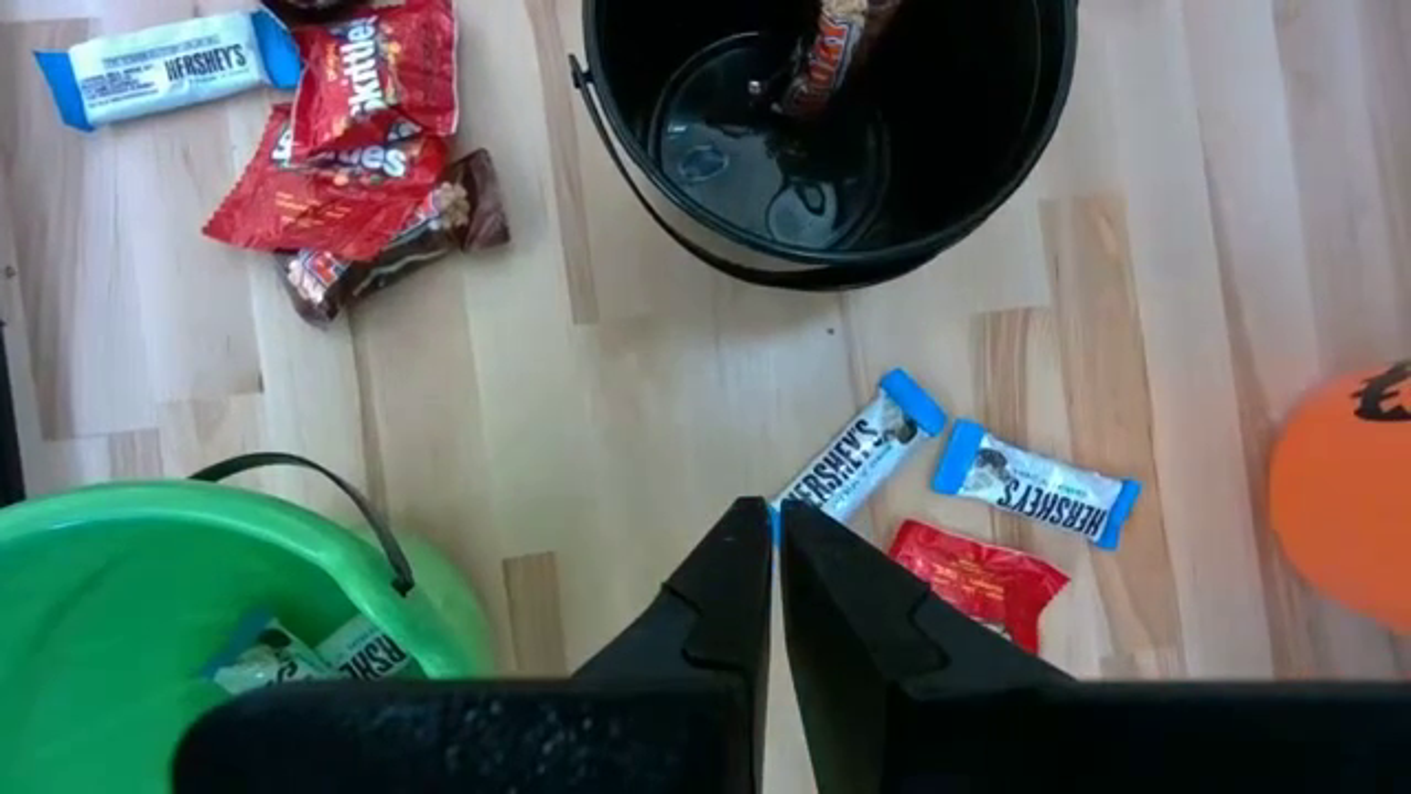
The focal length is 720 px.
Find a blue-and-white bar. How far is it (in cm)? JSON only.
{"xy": [364, 649], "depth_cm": 28.8}
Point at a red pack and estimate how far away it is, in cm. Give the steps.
Location: (984, 585)
Endpoints: (891, 541), (1044, 610)
Span in pixels = √((1044 - 891)² + (610 - 541)²) = 168 px
Physical span ≈ 7.7 cm
Depth = focal length × physical span / span in pixels = 720 × 7.7 / 168 = 33.0 cm
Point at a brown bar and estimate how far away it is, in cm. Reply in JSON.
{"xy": [834, 54], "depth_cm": 27.1}
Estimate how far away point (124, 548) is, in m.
0.202
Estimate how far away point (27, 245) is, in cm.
29.0
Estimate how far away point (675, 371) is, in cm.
31.5
